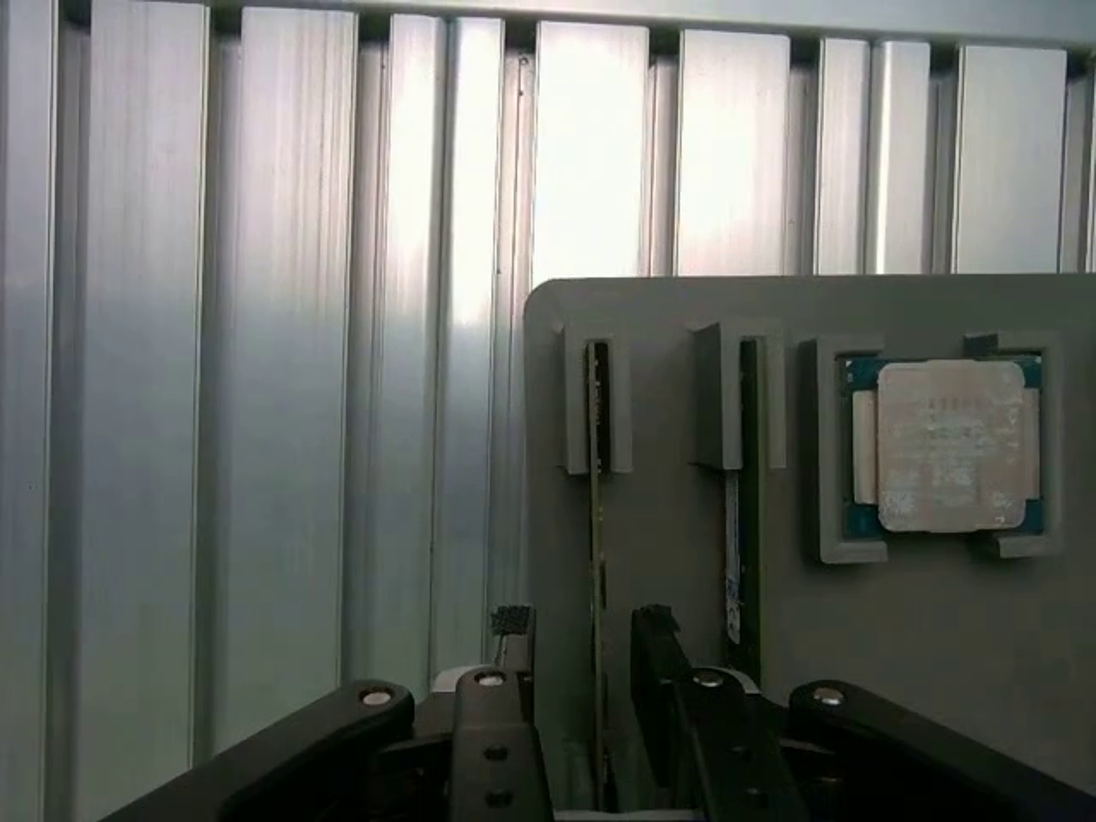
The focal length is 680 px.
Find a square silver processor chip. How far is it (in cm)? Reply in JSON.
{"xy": [953, 440], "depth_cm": 16.6}
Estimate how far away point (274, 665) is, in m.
0.180
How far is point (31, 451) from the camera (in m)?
0.177
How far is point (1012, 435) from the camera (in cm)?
16.7
